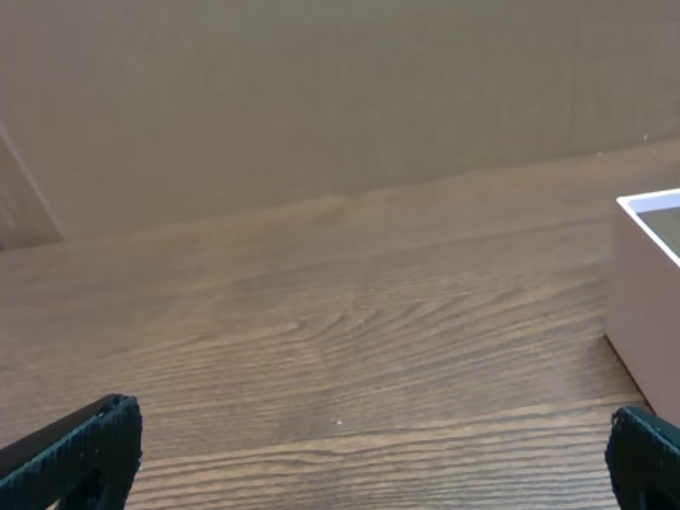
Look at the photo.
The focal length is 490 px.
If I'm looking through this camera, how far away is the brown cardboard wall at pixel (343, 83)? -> 54.6 centimetres
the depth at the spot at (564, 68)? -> 52.9 centimetres
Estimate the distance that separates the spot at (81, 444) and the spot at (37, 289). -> 56.4 centimetres
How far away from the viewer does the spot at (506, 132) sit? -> 56.8 centimetres
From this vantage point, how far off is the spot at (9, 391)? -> 41.4 centimetres
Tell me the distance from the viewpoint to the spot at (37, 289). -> 56.3 centimetres
